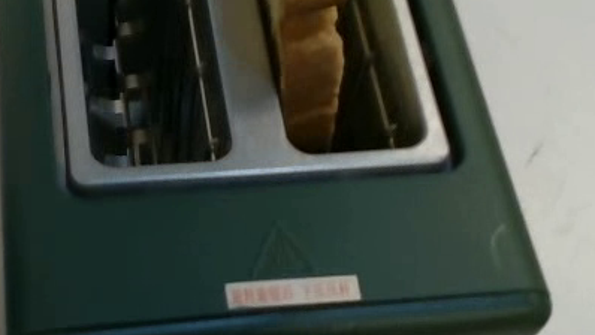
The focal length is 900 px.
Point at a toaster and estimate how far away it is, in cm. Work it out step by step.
Pixel: (193, 256)
Opposite edges: (3, 213), (512, 189)
Size in the image = √((512 − 3)² + (213 − 189)²) = 510 px
Actual size ≈ 12.2 cm
Distance from the camera = focal length × actual size ÷ size in the image = 900 × 12.2 ÷ 510 = 21.5 cm
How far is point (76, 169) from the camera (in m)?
0.211
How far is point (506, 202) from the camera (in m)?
0.216
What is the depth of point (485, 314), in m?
0.204
